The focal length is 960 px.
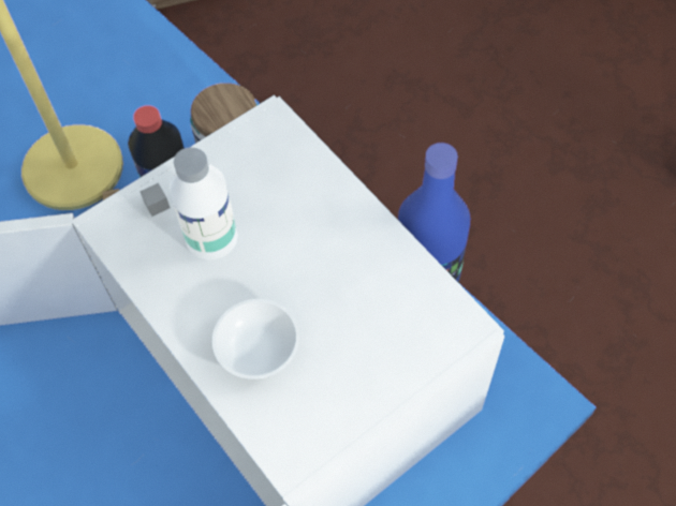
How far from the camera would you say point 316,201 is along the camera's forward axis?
1.00m

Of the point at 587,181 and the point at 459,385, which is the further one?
the point at 587,181

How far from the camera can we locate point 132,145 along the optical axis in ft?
3.76

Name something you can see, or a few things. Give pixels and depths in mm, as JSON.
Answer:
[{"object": "bowl", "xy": [255, 339], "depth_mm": 923}, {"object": "bottle", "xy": [202, 205], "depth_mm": 884}, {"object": "cube", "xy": [155, 199], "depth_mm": 981}]

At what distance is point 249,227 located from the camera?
0.99 m

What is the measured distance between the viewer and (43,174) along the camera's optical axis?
49.52 inches

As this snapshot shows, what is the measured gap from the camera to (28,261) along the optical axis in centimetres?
104.6

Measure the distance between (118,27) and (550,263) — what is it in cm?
121.2

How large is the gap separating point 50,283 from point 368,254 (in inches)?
14.80

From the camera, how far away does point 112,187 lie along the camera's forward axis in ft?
4.11

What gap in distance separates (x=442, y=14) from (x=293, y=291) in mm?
1816

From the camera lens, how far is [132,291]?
955 mm

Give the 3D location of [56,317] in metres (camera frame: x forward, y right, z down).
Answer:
(1.170, -0.337, 0.078)

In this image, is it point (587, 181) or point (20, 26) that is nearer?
point (20, 26)

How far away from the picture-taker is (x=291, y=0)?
2636 millimetres

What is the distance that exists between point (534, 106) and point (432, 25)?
14.63 inches

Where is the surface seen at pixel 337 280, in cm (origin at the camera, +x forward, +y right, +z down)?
(95.5, 0.0, 2.7)

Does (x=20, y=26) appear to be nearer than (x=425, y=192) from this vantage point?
No
